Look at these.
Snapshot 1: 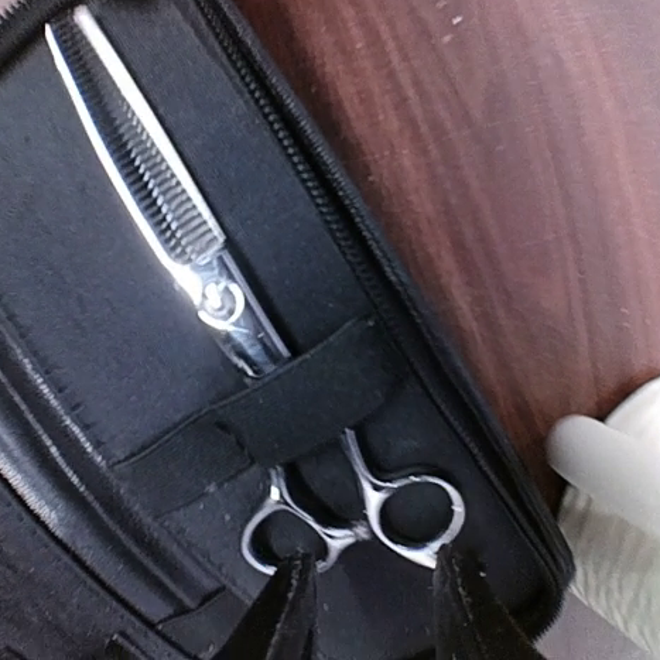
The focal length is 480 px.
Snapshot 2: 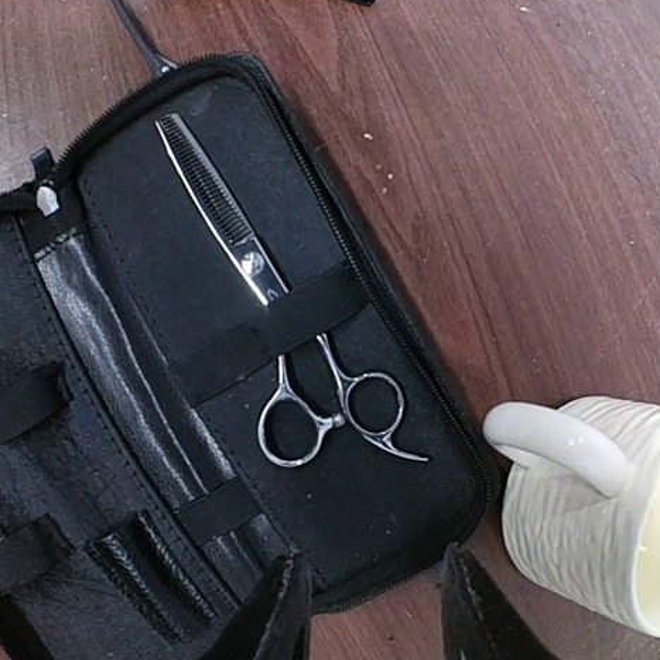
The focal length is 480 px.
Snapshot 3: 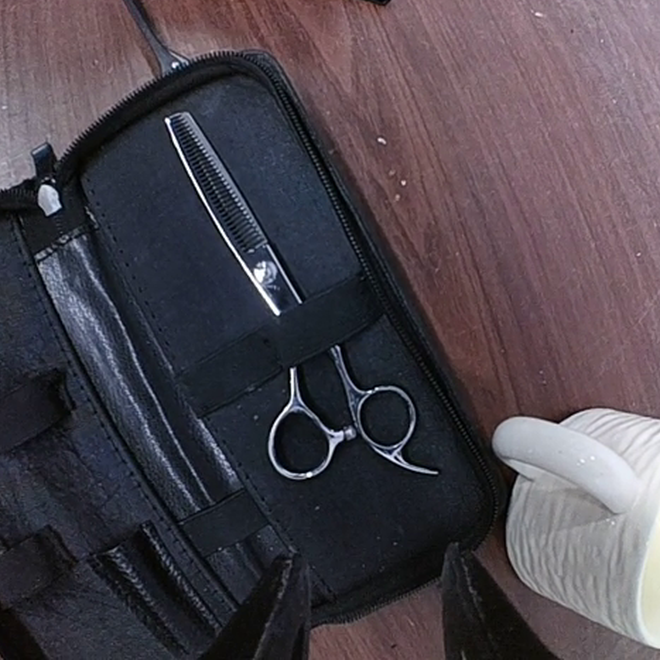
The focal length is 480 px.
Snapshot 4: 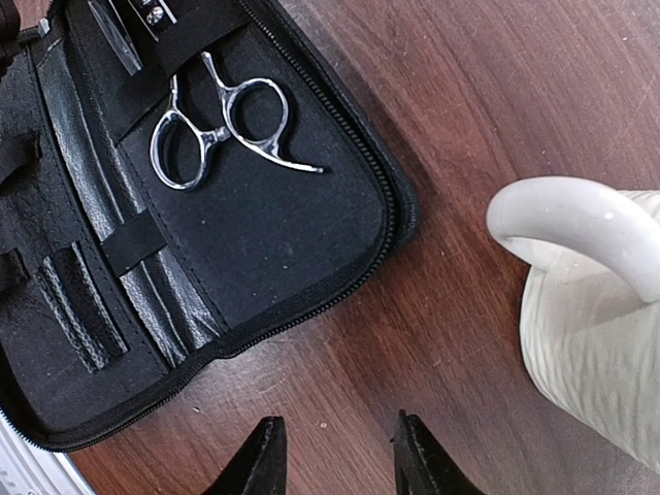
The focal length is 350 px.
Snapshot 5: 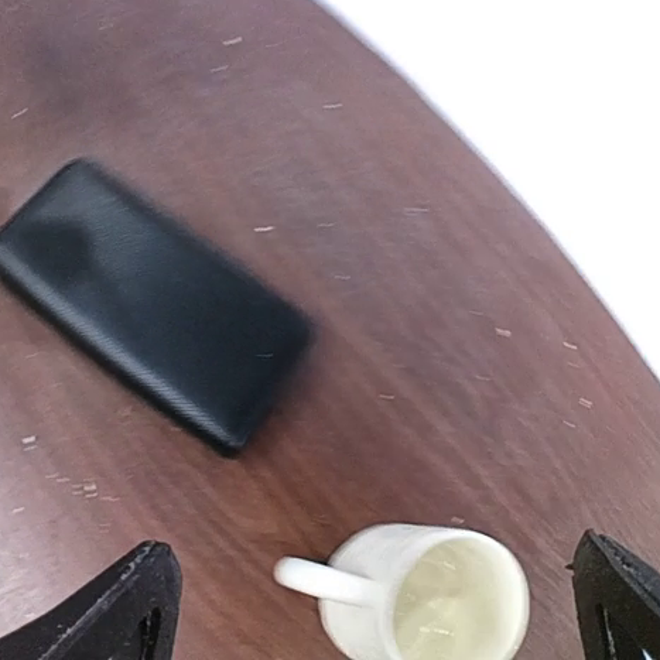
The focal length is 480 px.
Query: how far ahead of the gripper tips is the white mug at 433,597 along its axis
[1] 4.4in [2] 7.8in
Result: 1
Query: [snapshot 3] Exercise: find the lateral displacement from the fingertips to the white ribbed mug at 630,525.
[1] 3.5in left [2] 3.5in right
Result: 2
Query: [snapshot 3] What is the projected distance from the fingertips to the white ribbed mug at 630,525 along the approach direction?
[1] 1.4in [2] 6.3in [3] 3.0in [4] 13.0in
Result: 1
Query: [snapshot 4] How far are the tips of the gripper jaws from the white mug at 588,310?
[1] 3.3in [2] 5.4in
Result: 1
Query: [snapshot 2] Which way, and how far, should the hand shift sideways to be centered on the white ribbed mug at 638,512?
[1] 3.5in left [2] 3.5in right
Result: 2
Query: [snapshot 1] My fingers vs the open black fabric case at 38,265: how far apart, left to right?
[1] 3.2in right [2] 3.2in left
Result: 2
